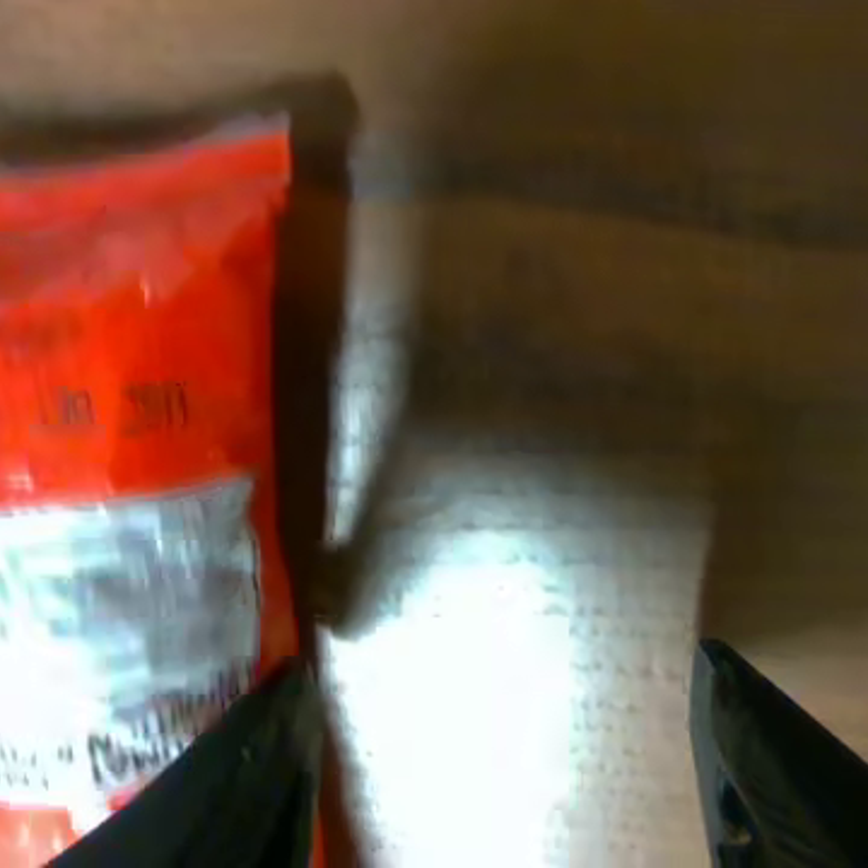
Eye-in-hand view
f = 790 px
how much do we shift the wrist sideways to center the fingers on the bag at (x=10, y=483)
Options: right 4.0 cm | left 4.0 cm
Answer:
left 4.0 cm
